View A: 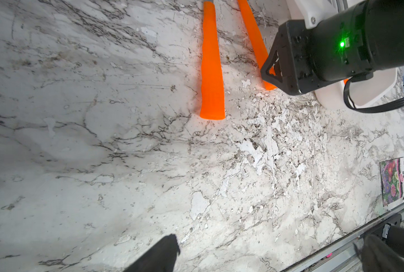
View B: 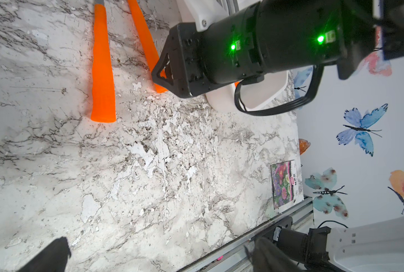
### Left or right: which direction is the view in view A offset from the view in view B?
Left

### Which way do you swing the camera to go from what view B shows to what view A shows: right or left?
Left

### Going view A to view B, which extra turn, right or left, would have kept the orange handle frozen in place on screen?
Left

